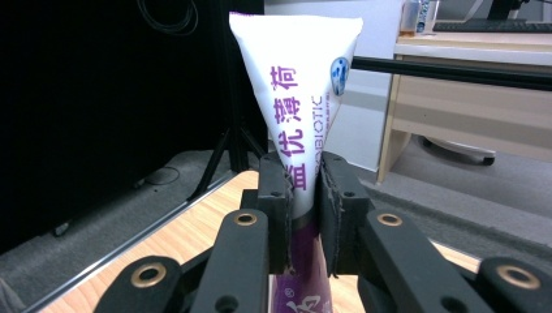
**What is the direct line distance between the surface at 302,86 and the white-and-purple tube at pixel 300,118 (meters)? Digits only.**
0.01

**Tell me the distance from the camera to the white-and-purple tube at pixel 300,118. (Unit: meters) Digits only.**
0.09

**How far away does the surface at 106,114 sit from the point where this was shot (meters)? Digits only.**
1.27

**how far away is the surface at 179,26 from the camera in this shot
(Unit: meters) Digits only.**
1.38

**I need to know which is nearer the camera, the surface at 518,185 or the surface at 302,86.**
surface at 302,86

